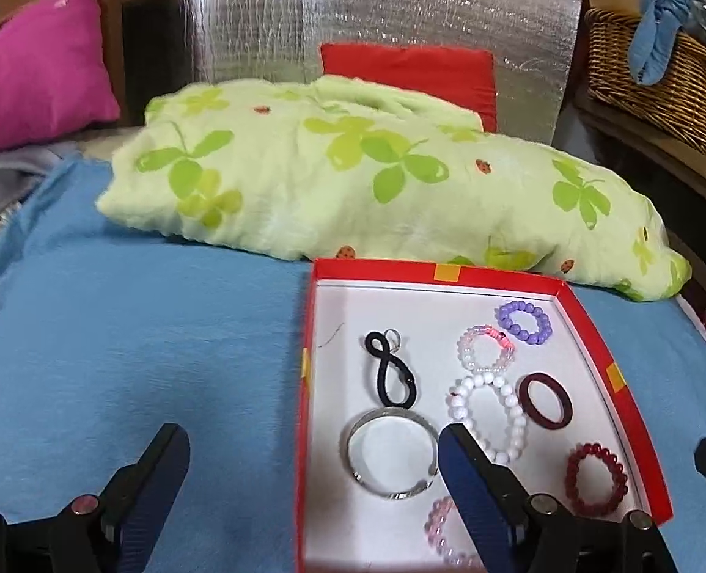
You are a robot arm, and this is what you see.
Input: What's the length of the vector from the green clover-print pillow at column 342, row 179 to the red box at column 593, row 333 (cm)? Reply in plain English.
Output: The segment joining the green clover-print pillow at column 342, row 179 and the red box at column 593, row 333 has a length of 28.3 centimeters.
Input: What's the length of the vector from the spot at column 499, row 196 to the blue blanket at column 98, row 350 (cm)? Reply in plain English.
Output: The segment joining the spot at column 499, row 196 and the blue blanket at column 98, row 350 has a length of 40.3 centimeters.
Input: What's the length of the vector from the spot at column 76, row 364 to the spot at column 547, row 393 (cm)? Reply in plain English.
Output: The segment joining the spot at column 76, row 364 and the spot at column 547, row 393 has a length of 38.9 centimeters.
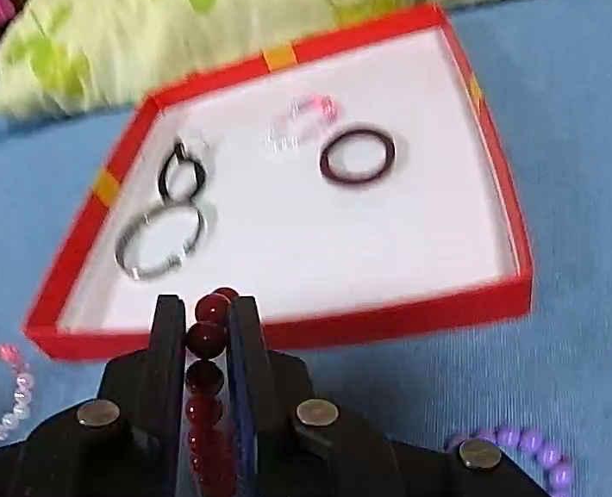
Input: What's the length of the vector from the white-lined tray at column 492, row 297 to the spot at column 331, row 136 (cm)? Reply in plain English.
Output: The segment joining the white-lined tray at column 492, row 297 and the spot at column 331, row 136 has a length of 16.7 centimeters.
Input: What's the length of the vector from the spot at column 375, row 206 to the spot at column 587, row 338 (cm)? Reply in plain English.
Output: The segment joining the spot at column 375, row 206 and the spot at column 587, row 338 has a length of 13.7 centimeters.
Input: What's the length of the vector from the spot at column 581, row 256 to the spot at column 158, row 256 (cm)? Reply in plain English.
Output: The segment joining the spot at column 581, row 256 and the spot at column 158, row 256 has a length of 24.4 centimeters.
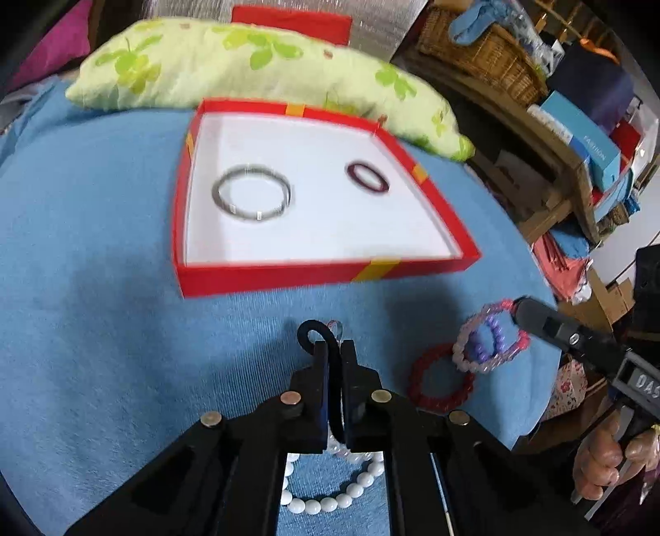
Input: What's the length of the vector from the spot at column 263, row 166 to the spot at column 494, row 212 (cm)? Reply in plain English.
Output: The segment joining the spot at column 263, row 166 and the spot at column 494, row 212 has a length of 46.0 centimeters.
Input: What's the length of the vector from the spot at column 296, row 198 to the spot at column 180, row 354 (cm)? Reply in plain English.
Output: The segment joining the spot at column 296, row 198 and the spot at column 180, row 354 has a length of 15.2 centimeters.
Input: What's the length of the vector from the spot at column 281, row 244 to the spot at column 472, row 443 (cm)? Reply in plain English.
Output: The segment joining the spot at column 281, row 244 and the spot at column 472, row 443 has a length of 16.2 centimeters.
